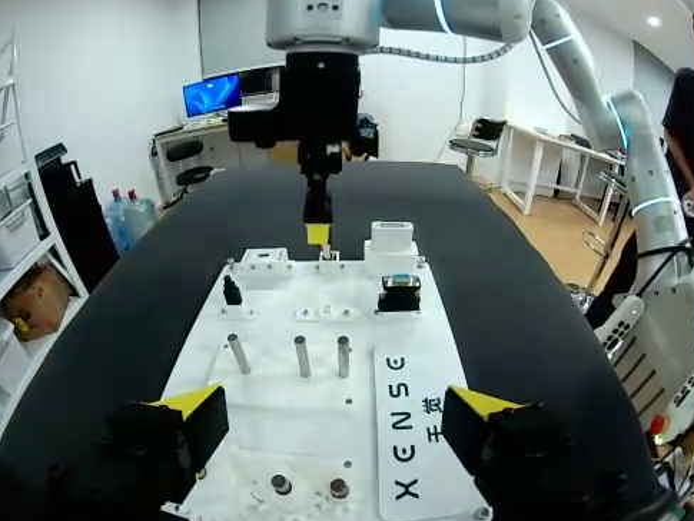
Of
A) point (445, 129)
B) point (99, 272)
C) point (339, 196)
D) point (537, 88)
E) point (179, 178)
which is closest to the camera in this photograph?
point (339, 196)

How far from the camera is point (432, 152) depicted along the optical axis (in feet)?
9.324

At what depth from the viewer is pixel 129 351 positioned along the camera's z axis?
0.240 meters

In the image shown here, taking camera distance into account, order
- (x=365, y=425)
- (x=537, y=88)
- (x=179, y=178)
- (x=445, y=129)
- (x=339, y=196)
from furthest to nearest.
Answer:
(x=445, y=129) → (x=537, y=88) → (x=179, y=178) → (x=339, y=196) → (x=365, y=425)

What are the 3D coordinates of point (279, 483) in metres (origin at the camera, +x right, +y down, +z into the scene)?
(-0.033, 0.111, 0.118)

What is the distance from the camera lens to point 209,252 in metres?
0.404

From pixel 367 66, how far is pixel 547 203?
2.275 m

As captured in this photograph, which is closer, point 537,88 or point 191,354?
point 191,354

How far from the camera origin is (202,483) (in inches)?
5.29

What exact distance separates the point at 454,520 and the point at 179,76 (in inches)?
126.79

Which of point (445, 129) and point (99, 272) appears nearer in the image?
point (99, 272)

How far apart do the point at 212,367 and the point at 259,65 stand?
3.147 meters

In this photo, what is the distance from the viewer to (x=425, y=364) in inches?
9.17

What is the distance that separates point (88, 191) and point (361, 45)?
5.508 feet

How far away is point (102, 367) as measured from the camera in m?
0.219

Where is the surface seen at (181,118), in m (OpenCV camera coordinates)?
(-1.540, -1.380, 2.311)

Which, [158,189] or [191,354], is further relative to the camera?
[158,189]

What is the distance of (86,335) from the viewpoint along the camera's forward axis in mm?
253

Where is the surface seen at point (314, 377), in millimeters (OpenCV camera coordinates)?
(-25, 91, 222)

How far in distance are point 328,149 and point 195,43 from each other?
3338 millimetres

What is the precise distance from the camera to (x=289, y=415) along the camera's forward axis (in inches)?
7.62

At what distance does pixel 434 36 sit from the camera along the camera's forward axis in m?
2.256

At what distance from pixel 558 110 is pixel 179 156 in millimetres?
3238
